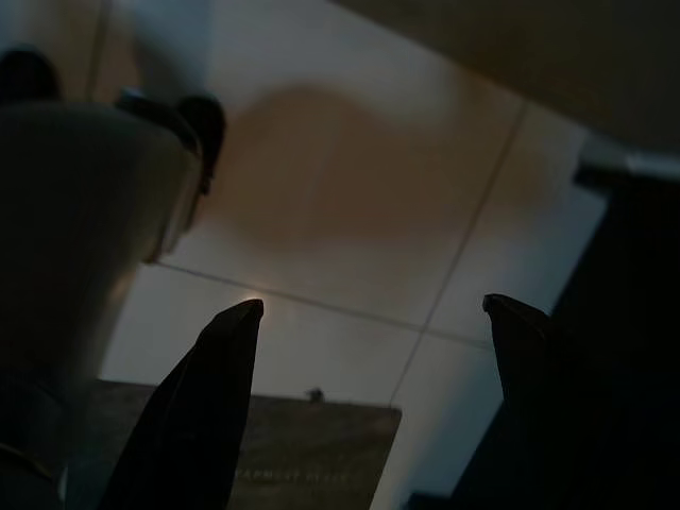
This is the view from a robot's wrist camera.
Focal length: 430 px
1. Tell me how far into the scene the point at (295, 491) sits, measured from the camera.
approximately 82.5 cm
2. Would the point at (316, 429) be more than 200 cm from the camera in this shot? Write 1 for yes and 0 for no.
0
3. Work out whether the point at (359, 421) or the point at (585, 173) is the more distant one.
the point at (359, 421)
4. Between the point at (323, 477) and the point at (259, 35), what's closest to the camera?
the point at (259, 35)
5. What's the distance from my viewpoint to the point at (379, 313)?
approximately 74.0 cm
